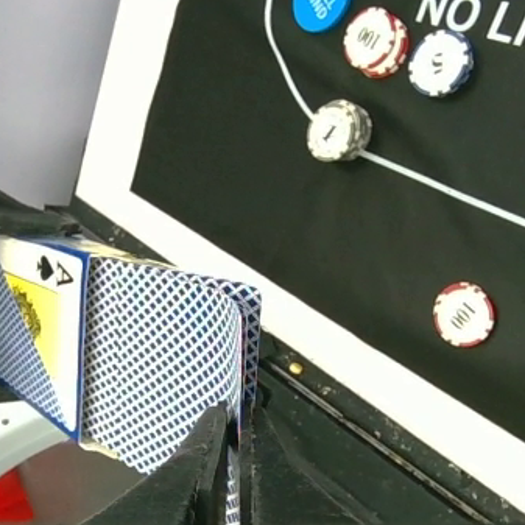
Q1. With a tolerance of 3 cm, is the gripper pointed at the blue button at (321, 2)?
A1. No.

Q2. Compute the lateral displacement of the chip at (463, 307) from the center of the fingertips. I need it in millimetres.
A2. right 140

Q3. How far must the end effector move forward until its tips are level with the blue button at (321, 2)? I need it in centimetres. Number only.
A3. 40.2

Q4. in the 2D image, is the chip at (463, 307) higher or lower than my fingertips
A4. Higher.

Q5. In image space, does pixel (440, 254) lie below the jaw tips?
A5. No.

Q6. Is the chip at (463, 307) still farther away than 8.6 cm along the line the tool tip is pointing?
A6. Yes.

